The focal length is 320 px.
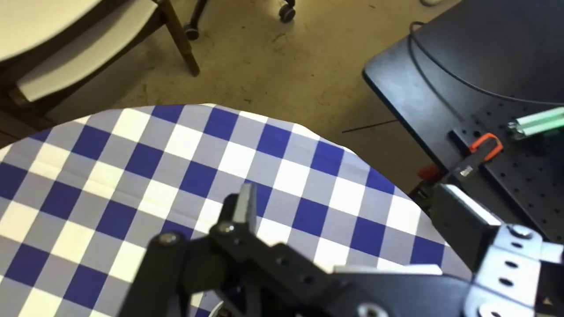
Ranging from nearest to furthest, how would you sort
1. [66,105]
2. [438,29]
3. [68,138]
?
[68,138], [438,29], [66,105]

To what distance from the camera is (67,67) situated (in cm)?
79.6

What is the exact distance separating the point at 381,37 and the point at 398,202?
4.026 feet

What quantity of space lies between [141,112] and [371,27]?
4.247 feet

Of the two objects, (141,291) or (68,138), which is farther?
(68,138)

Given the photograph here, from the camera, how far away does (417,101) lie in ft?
1.63

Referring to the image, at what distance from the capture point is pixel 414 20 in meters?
1.50

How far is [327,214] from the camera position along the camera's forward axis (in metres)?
0.45

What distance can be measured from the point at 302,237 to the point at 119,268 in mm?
242

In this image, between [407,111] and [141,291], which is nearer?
[141,291]

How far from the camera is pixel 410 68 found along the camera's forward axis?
1.683ft

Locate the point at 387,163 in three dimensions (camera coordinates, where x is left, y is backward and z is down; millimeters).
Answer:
(-426, -1304, 17)

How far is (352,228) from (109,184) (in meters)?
0.34

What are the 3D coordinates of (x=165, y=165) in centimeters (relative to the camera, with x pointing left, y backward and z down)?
(16.6, -45.8, 0.9)

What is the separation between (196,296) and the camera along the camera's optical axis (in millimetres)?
411

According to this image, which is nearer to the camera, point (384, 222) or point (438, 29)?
point (384, 222)

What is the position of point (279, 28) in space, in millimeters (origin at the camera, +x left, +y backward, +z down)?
(12, -1466, -595)

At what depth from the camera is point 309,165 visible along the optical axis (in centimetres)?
46.4

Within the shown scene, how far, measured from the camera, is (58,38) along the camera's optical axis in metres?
0.76

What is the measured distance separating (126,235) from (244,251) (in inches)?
15.31

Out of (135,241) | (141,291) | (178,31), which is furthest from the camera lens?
(178,31)

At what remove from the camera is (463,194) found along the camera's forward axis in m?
0.14

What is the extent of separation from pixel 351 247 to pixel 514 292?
0.37m
